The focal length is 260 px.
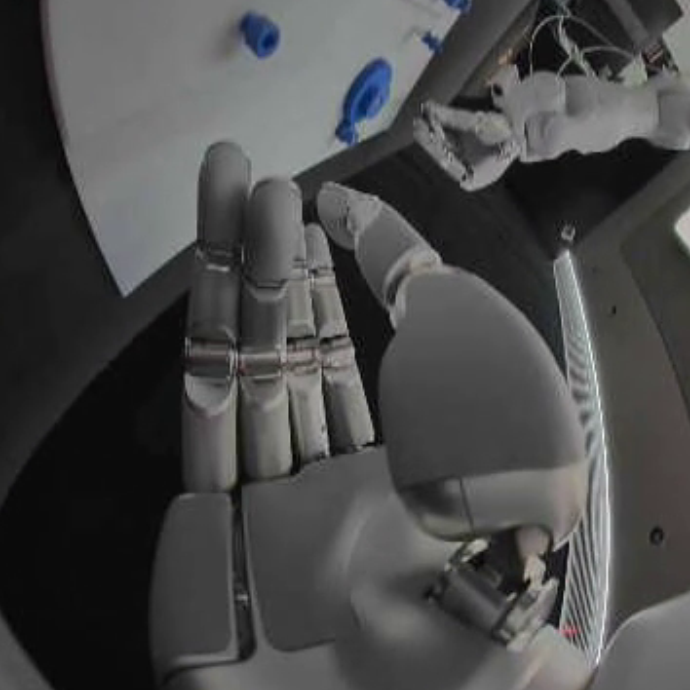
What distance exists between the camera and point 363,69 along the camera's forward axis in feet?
0.592

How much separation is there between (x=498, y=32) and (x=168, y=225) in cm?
68.8

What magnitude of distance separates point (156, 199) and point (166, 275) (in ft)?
0.288

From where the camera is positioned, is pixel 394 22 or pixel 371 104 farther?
pixel 371 104

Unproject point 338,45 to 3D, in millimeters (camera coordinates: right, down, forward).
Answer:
(-10, -168, 136)

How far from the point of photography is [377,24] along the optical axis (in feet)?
0.459

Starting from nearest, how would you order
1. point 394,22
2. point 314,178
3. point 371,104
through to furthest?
1. point 394,22
2. point 371,104
3. point 314,178

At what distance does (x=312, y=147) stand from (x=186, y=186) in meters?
0.144

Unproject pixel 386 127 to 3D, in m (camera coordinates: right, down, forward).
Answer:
(0.065, -0.288, 0.369)

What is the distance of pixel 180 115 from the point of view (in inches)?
3.61

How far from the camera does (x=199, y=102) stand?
95mm

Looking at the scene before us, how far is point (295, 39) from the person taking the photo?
0.108m

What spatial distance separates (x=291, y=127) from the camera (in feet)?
0.585

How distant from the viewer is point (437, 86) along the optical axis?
0.393 m

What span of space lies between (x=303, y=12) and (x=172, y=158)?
95 millimetres

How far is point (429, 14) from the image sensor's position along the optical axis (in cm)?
16.5

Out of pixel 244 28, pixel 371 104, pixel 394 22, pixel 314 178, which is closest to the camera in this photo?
pixel 244 28

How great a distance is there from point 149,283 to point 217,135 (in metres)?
0.123

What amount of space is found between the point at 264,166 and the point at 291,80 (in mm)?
66

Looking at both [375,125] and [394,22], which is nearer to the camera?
[394,22]

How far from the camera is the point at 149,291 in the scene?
18.7 centimetres

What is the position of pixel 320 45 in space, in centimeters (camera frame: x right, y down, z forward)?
(-2.1, -15.5, 12.6)

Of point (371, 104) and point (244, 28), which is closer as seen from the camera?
point (244, 28)
